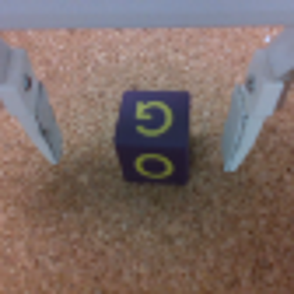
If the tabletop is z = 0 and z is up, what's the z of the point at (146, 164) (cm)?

2

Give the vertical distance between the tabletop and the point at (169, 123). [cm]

3

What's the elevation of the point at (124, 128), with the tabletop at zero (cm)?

3

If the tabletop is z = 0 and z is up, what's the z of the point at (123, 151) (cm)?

3

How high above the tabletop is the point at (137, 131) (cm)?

3

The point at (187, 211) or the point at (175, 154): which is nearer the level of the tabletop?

point at (187, 211)

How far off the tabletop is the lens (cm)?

17

